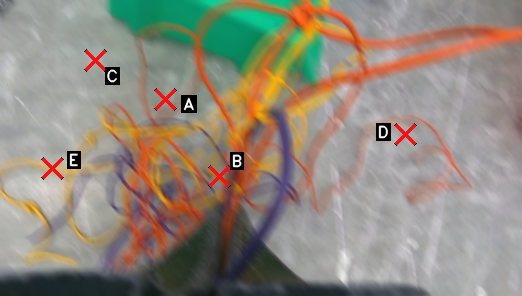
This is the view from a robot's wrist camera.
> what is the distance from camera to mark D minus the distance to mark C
4.3 inches.
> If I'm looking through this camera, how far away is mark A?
11.4 inches.
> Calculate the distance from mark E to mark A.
3.8 inches.
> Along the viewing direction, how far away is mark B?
11.5 inches.
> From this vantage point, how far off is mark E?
9.8 inches.
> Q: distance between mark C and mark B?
5.1 inches.
